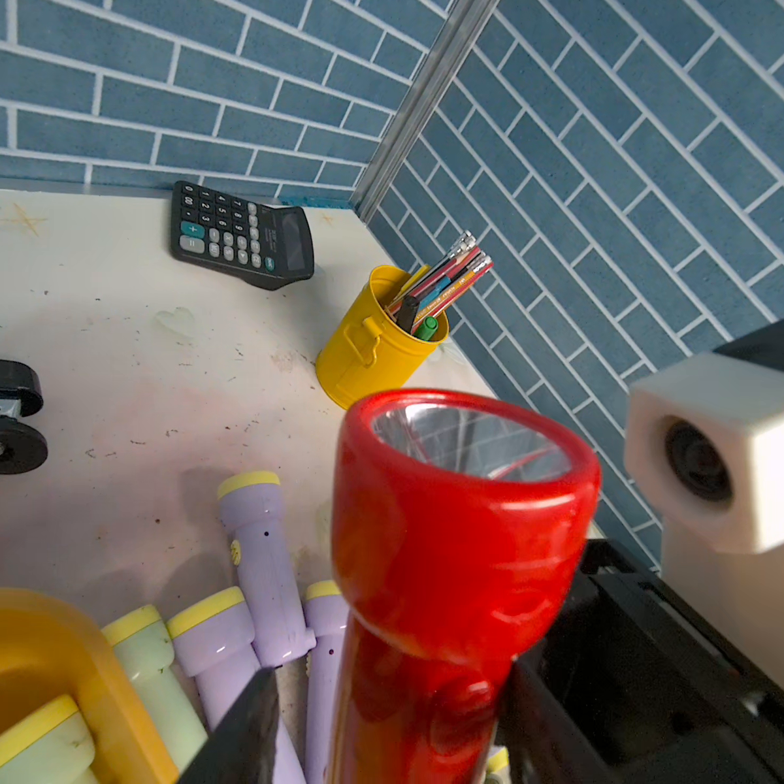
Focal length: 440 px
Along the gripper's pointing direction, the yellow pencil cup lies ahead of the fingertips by 33 cm.
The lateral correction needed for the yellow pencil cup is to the left.
